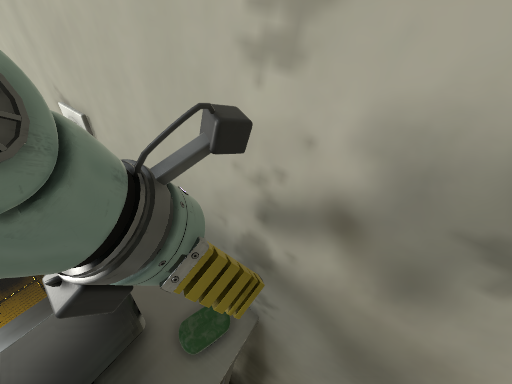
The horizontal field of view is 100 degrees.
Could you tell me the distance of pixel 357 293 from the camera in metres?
0.243

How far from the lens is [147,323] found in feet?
1.227

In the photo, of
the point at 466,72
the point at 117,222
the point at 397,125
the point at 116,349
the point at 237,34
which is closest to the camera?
the point at 117,222

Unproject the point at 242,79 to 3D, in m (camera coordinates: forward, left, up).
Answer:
(0.191, 0.012, 0.100)

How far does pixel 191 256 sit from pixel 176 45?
204 millimetres

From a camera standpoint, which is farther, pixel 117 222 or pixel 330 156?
pixel 330 156

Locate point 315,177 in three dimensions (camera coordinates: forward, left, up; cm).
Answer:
(20.0, -5.5, 1.3)

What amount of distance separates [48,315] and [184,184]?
19.9 centimetres

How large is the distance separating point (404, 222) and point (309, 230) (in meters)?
0.089

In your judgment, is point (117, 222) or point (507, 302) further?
point (507, 302)

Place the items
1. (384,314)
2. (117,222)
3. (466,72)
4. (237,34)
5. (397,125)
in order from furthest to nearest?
(384,314) → (237,34) → (397,125) → (466,72) → (117,222)

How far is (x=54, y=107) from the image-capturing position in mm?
463

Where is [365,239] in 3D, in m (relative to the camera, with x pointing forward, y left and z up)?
(0.203, -0.104, -0.045)

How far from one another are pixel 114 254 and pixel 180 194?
0.051m

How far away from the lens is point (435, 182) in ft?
0.492

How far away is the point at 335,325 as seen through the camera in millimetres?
296

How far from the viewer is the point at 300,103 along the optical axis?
0.174m

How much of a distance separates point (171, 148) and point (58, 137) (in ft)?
0.765

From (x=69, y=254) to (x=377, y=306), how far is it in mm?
276

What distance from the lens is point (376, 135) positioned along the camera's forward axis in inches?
6.12

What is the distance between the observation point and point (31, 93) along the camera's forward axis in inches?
2.62

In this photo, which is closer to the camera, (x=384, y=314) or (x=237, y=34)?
(x=237, y=34)

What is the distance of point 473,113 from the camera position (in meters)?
0.123
